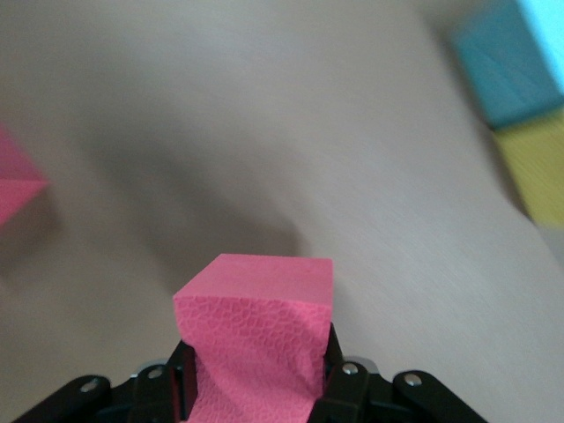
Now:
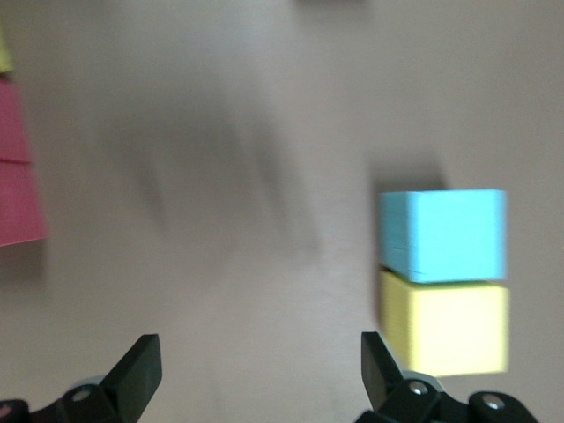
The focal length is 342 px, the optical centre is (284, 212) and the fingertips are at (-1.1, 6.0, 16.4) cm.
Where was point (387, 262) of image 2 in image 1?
[492, 116]
